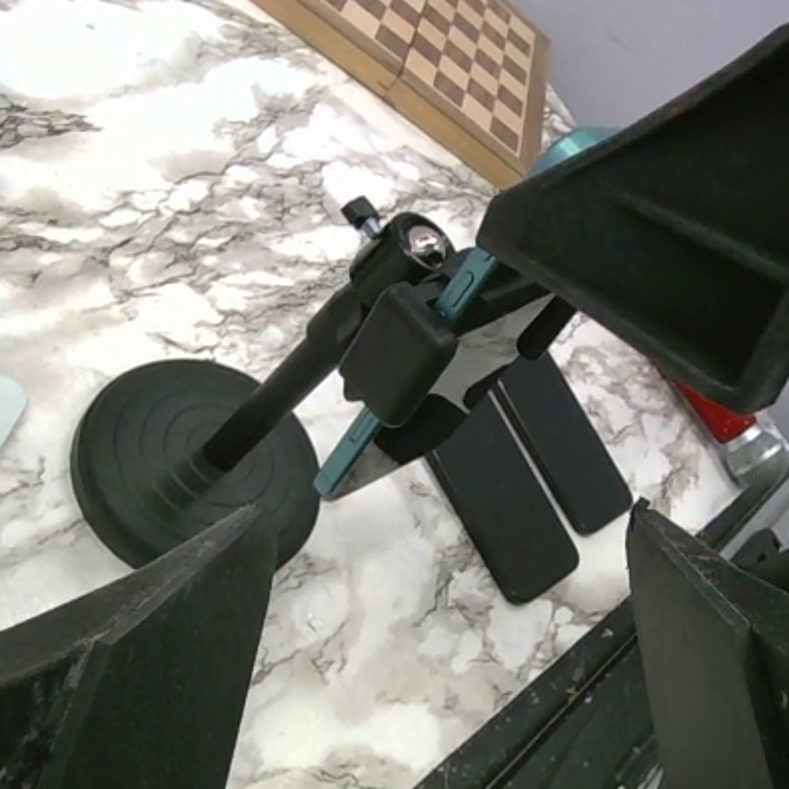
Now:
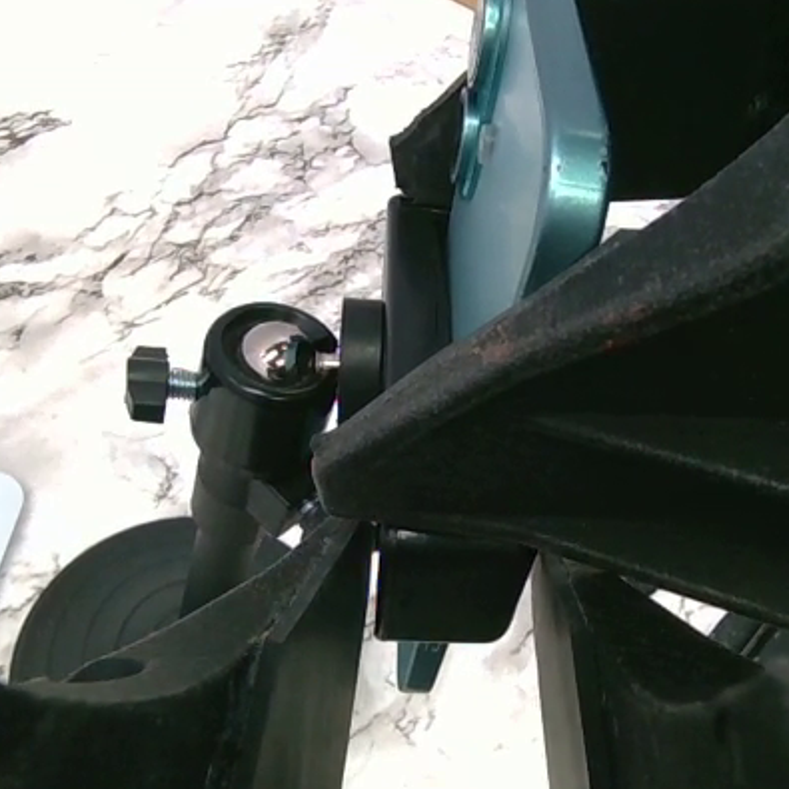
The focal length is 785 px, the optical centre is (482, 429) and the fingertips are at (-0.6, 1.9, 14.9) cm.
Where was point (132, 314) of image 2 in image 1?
[132, 286]
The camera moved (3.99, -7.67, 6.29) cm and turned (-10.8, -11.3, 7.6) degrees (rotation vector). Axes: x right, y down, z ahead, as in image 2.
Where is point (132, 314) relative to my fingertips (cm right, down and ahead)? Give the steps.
Same point in image 1: (132, 286)
Lens distortion: small
Without the rotation = (132, 286) rotated by (10.8, 11.3, -7.6) degrees = (268, 179)
Shift in x = 268 - 132 = 136 px
Pixels from centre = 268 - 482 = -214 px
Depth = (focal length × move right - pixels from centre × move ahead) / shift = (785 × 3.99 - (-214) × 6.29) / 136 = (3132.15 - (-1346.06)) / 136 = 4478.21 / 136 = 32.9 cm
Right of the camera = (x - centre x) × depth / focal length = (132 - 482) × 32.9 / 785 = -14.7 cm
Down from the camera = (y - centre y) × depth / focal length = (314 - 429) × 32.9 / 785 = -4.8 cm
Offset = (right, down, depth) - fingertips = (-14.7, -4.8, 32.9) - (-0.6, 1.9, 14.9) = (-14.1, -6.7, 18.0) cm
If I closed now, would that point be between the fingertips? no
